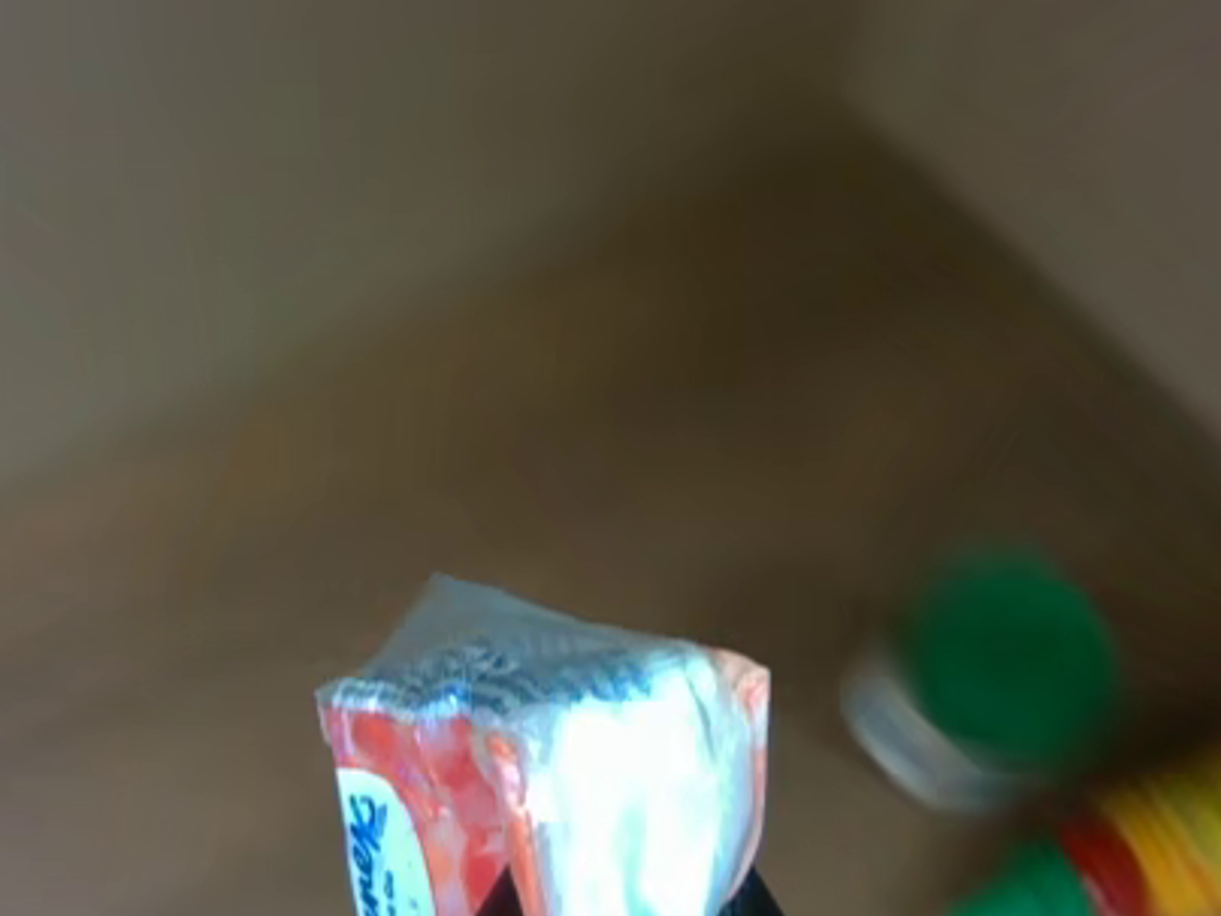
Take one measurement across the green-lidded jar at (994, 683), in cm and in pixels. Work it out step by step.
Physical span ≈ 9.6 cm
Edge pixels: (896, 782), (1084, 594)
Apparent span = √((1084 - 896)² + (782 - 594)²) = 266 px
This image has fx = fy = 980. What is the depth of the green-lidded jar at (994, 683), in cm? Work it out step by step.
Depth = focal length × physical span / apparent span = 980 × 9.6 / 266 = 35.4 cm
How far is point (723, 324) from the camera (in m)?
0.475
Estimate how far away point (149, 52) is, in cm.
31.9
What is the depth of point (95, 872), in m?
0.341
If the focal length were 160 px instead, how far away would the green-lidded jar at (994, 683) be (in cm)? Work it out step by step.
Depth = focal length × physical span / apparent span = 160 × 9.6 / 266 = 5.8 cm
